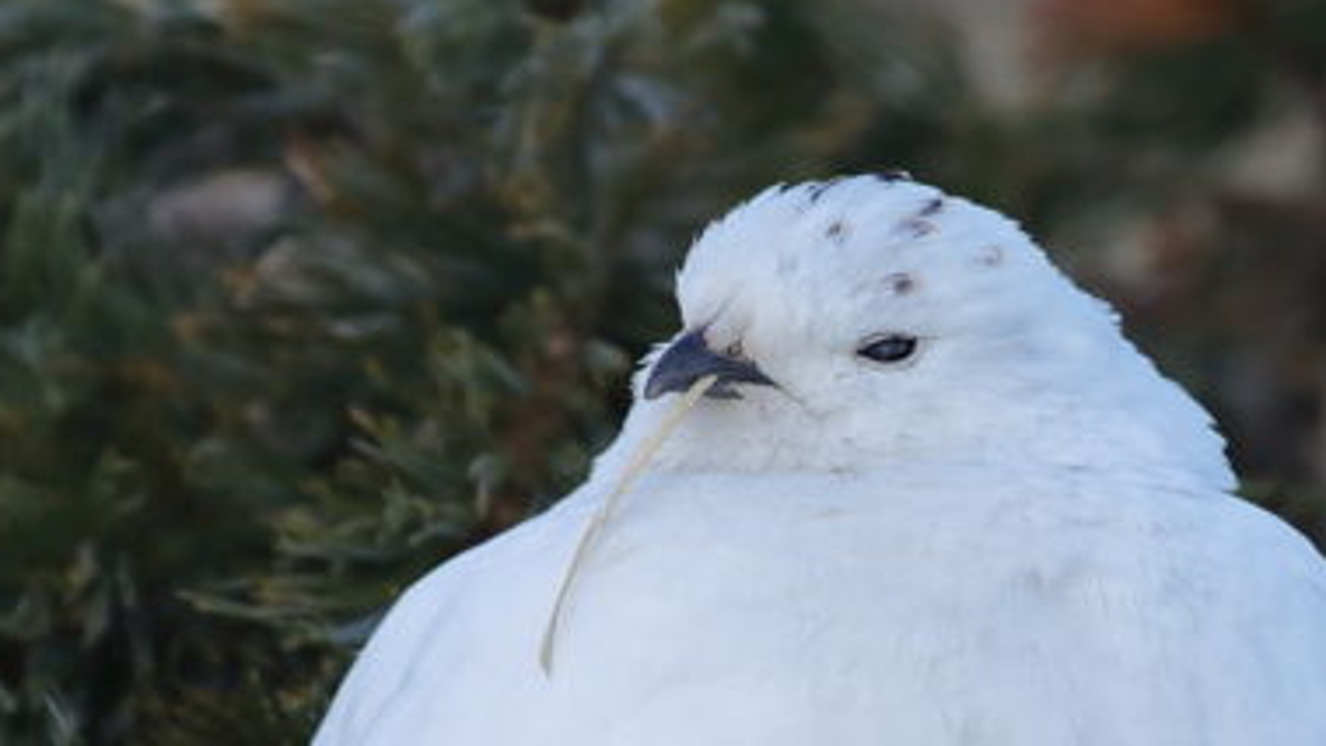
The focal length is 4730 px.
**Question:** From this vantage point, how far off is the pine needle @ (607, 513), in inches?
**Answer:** 29.1 inches

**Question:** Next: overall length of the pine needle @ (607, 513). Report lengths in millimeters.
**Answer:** 53 millimeters

